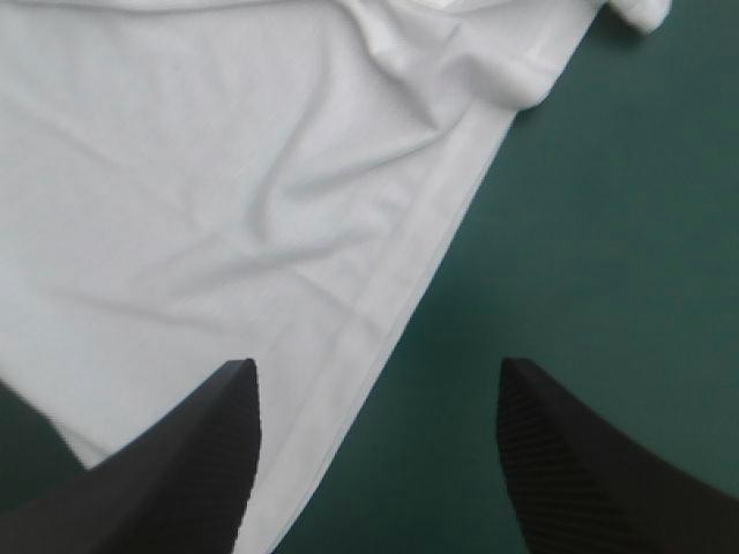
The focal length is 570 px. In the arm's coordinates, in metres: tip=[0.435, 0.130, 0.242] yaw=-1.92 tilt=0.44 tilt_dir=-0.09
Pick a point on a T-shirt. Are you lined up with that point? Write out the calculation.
T-shirt: at (207, 219)
Where the gripper would land: (408, 337)
Error right in the image ~ -0.105 m
Error up in the image ~ 0.058 m
Image right, in the arm's axes = (cos(yaw), sin(yaw)) = (cos(-1.92), sin(-1.92)) = (-0.342, -0.940)
Image up, in the arm's axes = (-sin(yaw), cos(yaw)) = (0.940, -0.342)
Move = error right * image right + error up * image up = -0.105 * (-0.342, -0.940) + 0.058 * (0.940, -0.342) = (0.090, 0.079) m
Goal = tip + move = (0.435, 0.130) + (0.090, 0.079) = (0.525, 0.209) m
Distance to move = sqrt(0.090**2 + 0.079**2) = 0.120 m
Lined up (within 0.02 m)? 0.120 >= 0.02, so no
